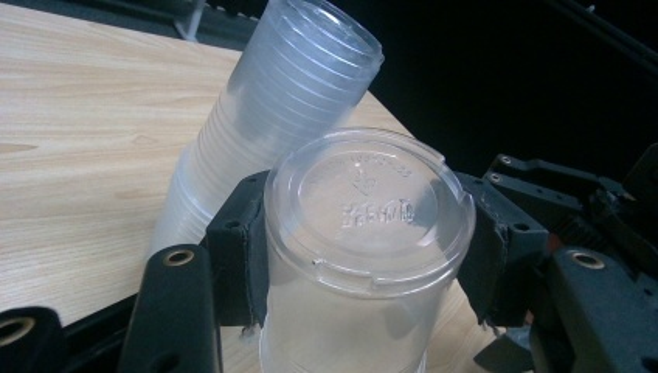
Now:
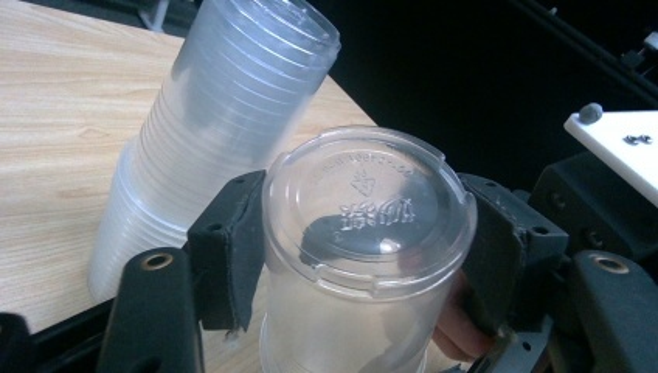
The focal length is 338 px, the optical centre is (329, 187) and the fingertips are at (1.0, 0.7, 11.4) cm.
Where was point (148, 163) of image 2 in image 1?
[204, 166]
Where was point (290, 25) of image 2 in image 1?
[338, 40]
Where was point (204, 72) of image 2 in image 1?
[259, 84]
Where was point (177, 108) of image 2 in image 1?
[234, 117]
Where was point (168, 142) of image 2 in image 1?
[223, 146]
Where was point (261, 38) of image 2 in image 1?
[311, 52]
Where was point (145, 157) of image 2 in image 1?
[201, 160]
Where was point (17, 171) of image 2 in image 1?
[82, 174]
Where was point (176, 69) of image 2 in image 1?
[232, 82]
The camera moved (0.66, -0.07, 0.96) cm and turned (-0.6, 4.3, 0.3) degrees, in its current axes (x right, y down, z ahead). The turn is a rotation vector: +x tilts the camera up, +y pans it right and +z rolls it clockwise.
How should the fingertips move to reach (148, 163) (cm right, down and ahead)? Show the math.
Match in image 1: (204, 166)
Lens distortion: small
With the camera's turn undone = (204, 166) rotated by (0.6, -4.3, -0.3) degrees = (174, 162)
Shift in x = 174 - 148 = 26 px
Pixels from centre = 174 - 329 = -155 px
Depth = (focal length * move right - pixels from centre * move ahead) / shift = (338 * 0.66 - (-155) * 0.96) / 26 = (223.08 - (-148.8)) / 26 = 371.88 / 26 = 14.3 cm
Right of the camera = (x - centre x) * depth / focal length = (148 - 329) * 14.3 / 338 = -7.7 cm
Down from the camera = (y - centre y) * depth / focal length = (163 - 187) * 14.3 / 338 = -1.0 cm
From the fingertips = (right, down, depth) - fingertips = (-7.7, -1.0, 14.3) - (1.0, 0.7, 11.4) = (-8.7, -1.7, 2.9) cm
Between the fingers? no
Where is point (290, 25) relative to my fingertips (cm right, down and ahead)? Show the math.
Match in image 1: (338, 40)
Lens distortion: small
With the camera's turn undone = (338, 40) rotated by (0.6, -4.3, -0.3) degrees = (312, 36)
Shift in x = 312 - 290 = 22 px
Pixels from centre = 312 - 329 = -17 px
Depth = (focal length * move right - pixels from centre * move ahead) / shift = (338 * 0.66 - (-17) * 0.96) / 22 = (223.08 - (-16.32)) / 22 = 239.4 / 22 = 10.9 cm
Right of the camera = (x - centre x) * depth / focal length = (290 - 329) * 10.9 / 338 = -1.3 cm
Down from the camera = (y - centre y) * depth / focal length = (25 - 187) * 10.9 / 338 = -5.2 cm
From the fingertips = (right, down, depth) - fingertips = (-1.3, -5.2, 10.9) - (1.0, 0.7, 11.4) = (-2.3, -5.9, -0.5) cm
Between the fingers? no
